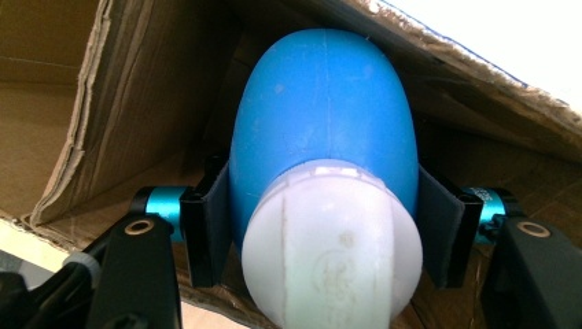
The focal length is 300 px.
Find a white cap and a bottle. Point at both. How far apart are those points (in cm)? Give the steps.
White cap: pixel (332, 250), depth ≈ 5.5 cm
Bottle: pixel (312, 135), depth ≈ 7.6 cm
Offset across the image ≈ 2.4 cm
Depth offset = 7.6 − 5.5 = 2.1 cm
Total distance = √(offset across the image² + depth offset²) = √(2.4² + 2.1²) = 3.2 cm
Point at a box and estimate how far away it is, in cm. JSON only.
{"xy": [126, 71], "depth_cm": 9.2}
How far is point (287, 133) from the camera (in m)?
0.08
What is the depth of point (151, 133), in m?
0.14
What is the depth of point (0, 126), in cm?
12.5
